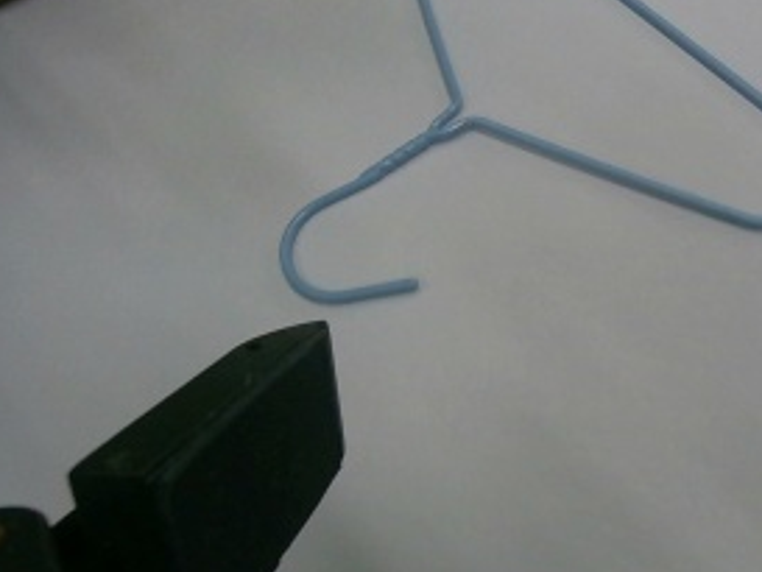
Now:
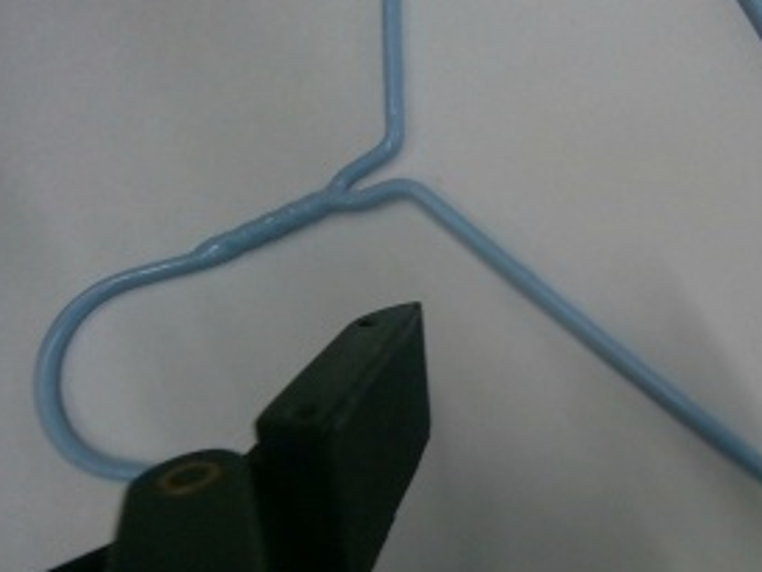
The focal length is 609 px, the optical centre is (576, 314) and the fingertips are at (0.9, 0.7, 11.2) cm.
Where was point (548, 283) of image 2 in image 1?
[569, 151]
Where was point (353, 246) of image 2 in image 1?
[450, 157]
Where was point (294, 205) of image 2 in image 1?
[411, 141]
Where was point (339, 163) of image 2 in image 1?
[430, 117]
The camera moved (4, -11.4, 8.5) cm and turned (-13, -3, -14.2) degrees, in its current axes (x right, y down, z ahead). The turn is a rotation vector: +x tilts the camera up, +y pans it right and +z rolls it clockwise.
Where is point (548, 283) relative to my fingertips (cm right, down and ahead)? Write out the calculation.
In image 1: (569, 151)
Lens distortion: small
Corrected for the turn = (569, 151) rotated by (13, 3, 14.2) degrees = (664, -1)
Shift in y = -1 - 283 = -284 px
Pixels from centre = -1 - 314 = -315 px
Depth = (focal length * move down - pixels from centre * move ahead) / shift = (609 * (-11.4) - (-315) * 8.5) / (-284) = (-6942.6 - (-2677.5)) / (-284) = -4265.1 / (-284) = 15.0 cm
Right of the camera = (x - centre x) * depth / focal length = (548 - 576) * 15.0 / 609 = -0.7 cm
Down from the camera = (y - centre y) * depth / focal length = (283 - 314) * 15.0 / 609 = -0.8 cm
Offset = (right, down, depth) - fingertips = (-0.7, -0.8, 15.0) - (0.9, 0.7, 11.2) = (-1.6, -1.5, 3.8) cm
Between the fingers? no
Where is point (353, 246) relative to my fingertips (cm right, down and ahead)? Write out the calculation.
In image 1: (450, 157)
Lens distortion: small
Corrected for the turn = (450, 157) rotated by (13, 3, 14.2) degrees = (536, -25)
Shift in y = -25 - 246 = -271 px
Pixels from centre = -25 - 314 = -339 px
Depth = (focal length * move down - pixels from centre * move ahead) / shift = (609 * (-11.4) - (-339) * 8.5) / (-271) = (-6942.6 - (-2881.5)) / (-271) = -4061.1 / (-271) = 15.0 cm
Right of the camera = (x - centre x) * depth / focal length = (353 - 576) * 15.0 / 609 = -5.5 cm
Down from the camera = (y - centre y) * depth / focal length = (246 - 314) * 15.0 / 609 = -1.7 cm
Offset = (right, down, depth) - fingertips = (-5.5, -1.7, 15.0) - (0.9, 0.7, 11.2) = (-6.4, -2.4, 3.8) cm
Between the fingers? no
